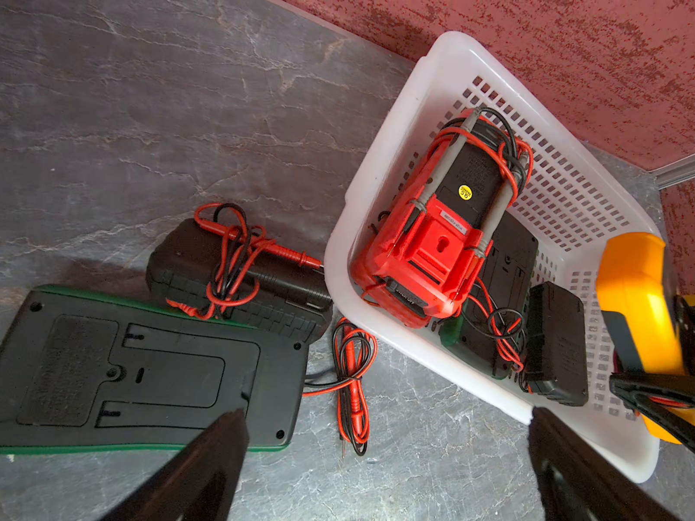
**Pushing the red meter at pixel (426, 252) away from the black meter at pixel (286, 281): left or right, camera view?**
Right

**Were the black meter at pixel (286, 281) swapped with the red meter at pixel (426, 252), would the black meter at pixel (286, 281) move toward the right side of the frame?**
Yes

